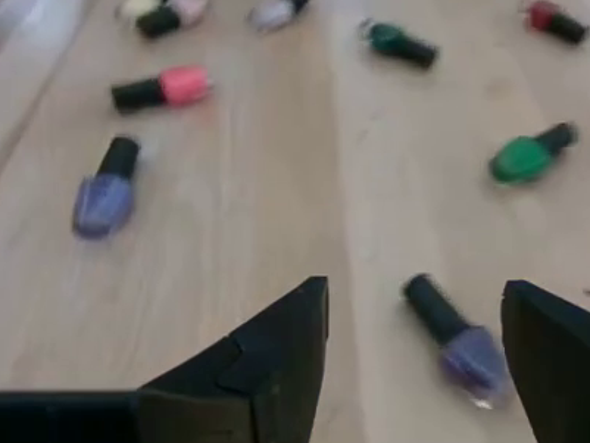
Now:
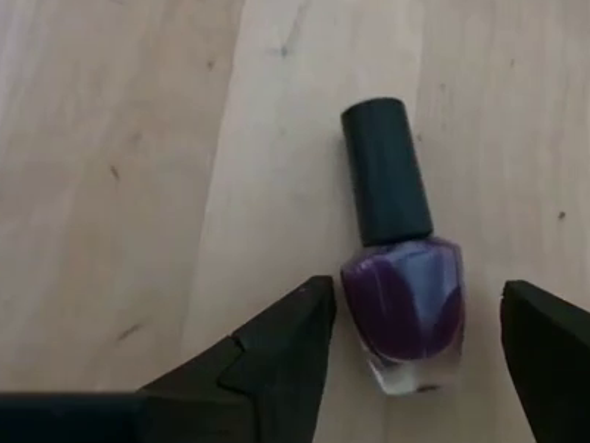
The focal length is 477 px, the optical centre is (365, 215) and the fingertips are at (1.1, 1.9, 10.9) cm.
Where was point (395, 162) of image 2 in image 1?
[441, 300]
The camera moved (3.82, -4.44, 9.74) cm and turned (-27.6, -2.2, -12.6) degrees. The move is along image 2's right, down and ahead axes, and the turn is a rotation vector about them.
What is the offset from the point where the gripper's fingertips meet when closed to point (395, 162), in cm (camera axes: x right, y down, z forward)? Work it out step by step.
In image 1: (441, 300)
Lens distortion: small
With the camera's turn undone = (441, 300) rotated by (27.6, 2.2, 12.6) degrees = (467, 84)
Disparity in y = 84 − 162 = -78 px
Pixels from centre = 84 − 215 = -131 px
Depth = (focal length × move down − pixels from centre × move ahead) ÷ disparity = (477 × (-4.44) − (-131) × 9.74) ÷ (-78) = (-2117.88 − (-1275.94)) ÷ (-78) = -841.94 ÷ (-78) = 10.8 cm
Right of the camera = (x − centre x) × depth ÷ focal length = (395 − 365) × 10.8 ÷ 477 = 0.7 cm
Down from the camera = (y − centre y) × depth ÷ focal length = (162 − 215) × 10.8 ÷ 477 = -1.2 cm
From the fingertips = (right, down, depth) − fingertips = (0.7, -1.2, 10.8) − (1.1, 1.9, 10.9) = (-0.4, -3.1, -0.1) cm
Between the fingers? no
